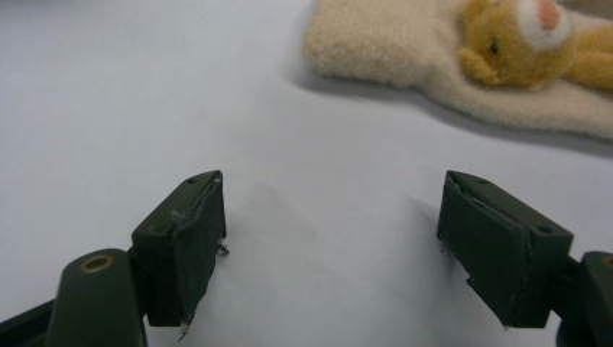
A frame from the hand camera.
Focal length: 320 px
The depth at the point at (597, 268) is fifty-seven millimetres.
Looking through the camera, the point at (486, 54) is about one hundred nineteen millimetres away.
The depth gap between the point at (487, 62) and the farther point at (139, 86) is twenty-two millimetres.
In this photo, of the point at (239, 315) and the point at (177, 153), the more distant one is the point at (177, 153).
